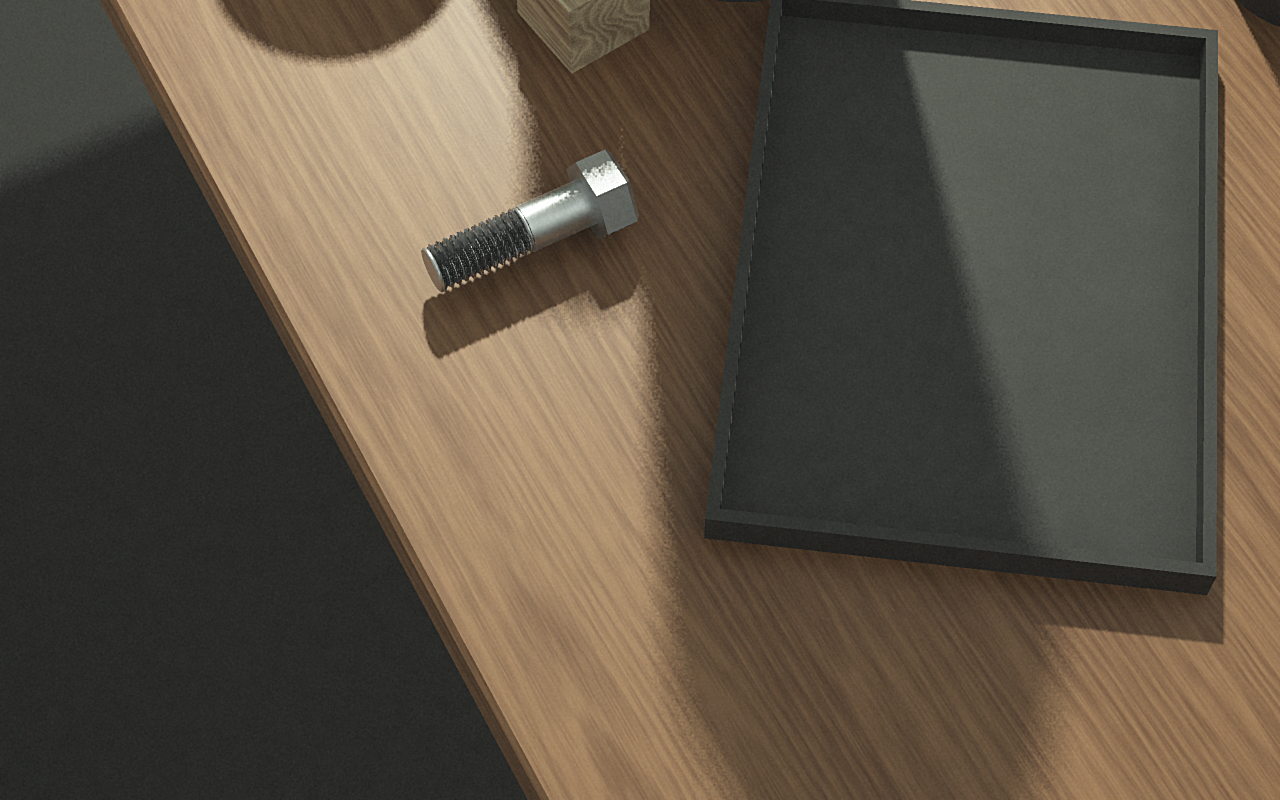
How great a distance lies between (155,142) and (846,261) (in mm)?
1069

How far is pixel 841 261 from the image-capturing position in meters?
0.729

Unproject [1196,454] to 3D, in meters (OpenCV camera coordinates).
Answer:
(0.169, 0.017, 0.694)

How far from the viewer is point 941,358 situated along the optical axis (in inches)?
28.01

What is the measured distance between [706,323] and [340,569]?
2.771ft

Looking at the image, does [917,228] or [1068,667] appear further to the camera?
[917,228]

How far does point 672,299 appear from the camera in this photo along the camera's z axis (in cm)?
72.6

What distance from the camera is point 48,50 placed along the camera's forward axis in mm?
1741

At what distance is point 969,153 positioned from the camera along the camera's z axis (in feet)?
2.460

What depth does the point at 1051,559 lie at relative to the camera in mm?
667

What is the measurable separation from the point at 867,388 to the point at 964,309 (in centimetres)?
4.3

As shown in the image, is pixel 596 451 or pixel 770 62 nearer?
pixel 596 451

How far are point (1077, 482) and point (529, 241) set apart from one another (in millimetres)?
185

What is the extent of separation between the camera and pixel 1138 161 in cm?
74.8

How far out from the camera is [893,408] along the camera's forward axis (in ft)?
2.305

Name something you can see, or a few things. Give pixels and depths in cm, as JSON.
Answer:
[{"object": "bolt", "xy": [538, 222], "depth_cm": 71.7}]

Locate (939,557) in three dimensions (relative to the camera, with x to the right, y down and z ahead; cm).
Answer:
(8.9, 4.7, 67.5)
